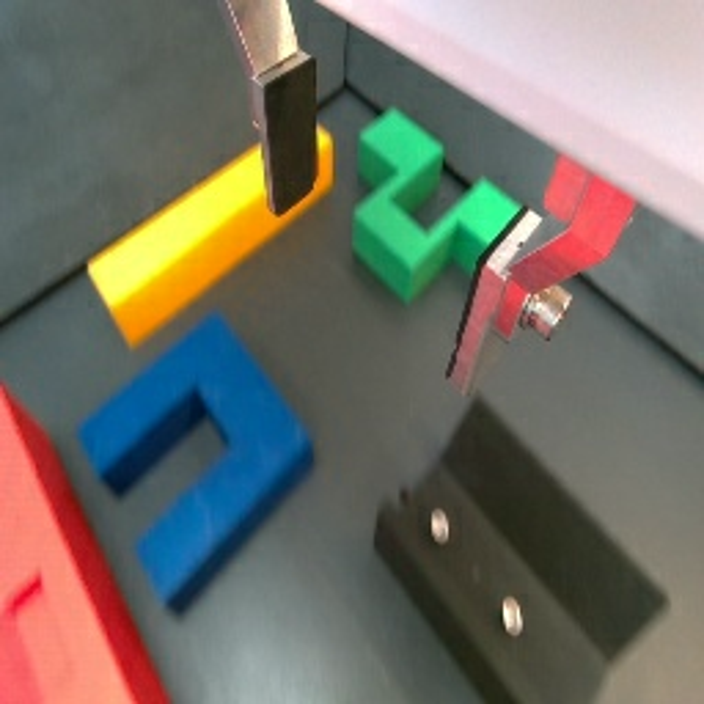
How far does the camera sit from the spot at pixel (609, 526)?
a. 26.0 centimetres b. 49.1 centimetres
a. 26.0 centimetres

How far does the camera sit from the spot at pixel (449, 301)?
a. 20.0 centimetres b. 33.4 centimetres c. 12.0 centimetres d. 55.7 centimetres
b. 33.4 centimetres

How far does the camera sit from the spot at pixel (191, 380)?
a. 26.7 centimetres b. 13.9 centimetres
a. 26.7 centimetres

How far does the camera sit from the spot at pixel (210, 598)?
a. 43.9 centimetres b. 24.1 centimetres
b. 24.1 centimetres

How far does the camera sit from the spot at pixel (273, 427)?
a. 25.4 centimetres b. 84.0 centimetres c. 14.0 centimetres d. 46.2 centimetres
a. 25.4 centimetres

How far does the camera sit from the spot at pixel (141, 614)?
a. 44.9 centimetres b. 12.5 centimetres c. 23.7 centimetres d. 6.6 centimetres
c. 23.7 centimetres

